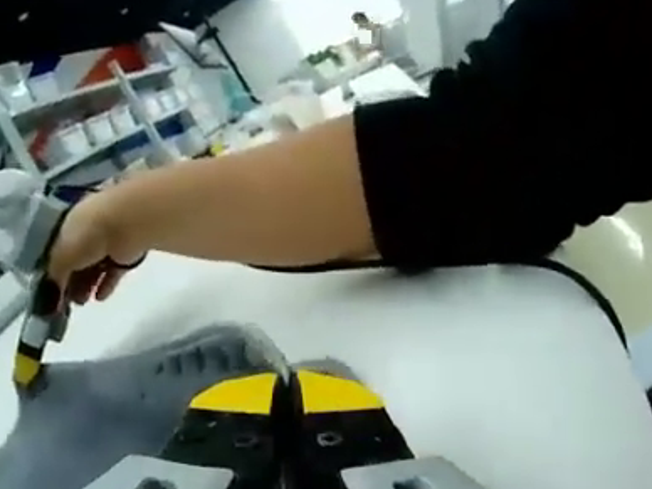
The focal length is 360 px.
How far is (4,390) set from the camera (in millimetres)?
347

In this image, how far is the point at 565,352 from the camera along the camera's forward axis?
0.424 feet

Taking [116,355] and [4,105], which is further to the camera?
[4,105]

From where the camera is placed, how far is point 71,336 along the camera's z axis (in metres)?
0.417

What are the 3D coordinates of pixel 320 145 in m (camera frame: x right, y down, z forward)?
(-0.003, -0.058, 0.205)

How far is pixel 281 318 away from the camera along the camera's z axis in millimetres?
256

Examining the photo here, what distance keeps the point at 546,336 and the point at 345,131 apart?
0.515 feet

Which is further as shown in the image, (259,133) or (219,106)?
(219,106)

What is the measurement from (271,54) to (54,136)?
373.8cm

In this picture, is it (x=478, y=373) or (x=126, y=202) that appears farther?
(x=126, y=202)

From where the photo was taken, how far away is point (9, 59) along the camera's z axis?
2.049 m

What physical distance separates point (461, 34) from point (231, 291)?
91.1 centimetres

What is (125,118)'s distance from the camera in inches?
111.35

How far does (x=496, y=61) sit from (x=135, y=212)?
0.253 metres

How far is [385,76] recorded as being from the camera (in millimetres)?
1121

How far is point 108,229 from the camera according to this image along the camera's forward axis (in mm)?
233

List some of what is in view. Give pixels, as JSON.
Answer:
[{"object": "towel", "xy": [96, 429]}]

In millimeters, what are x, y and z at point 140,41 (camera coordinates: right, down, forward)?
(-2494, -2799, 3838)
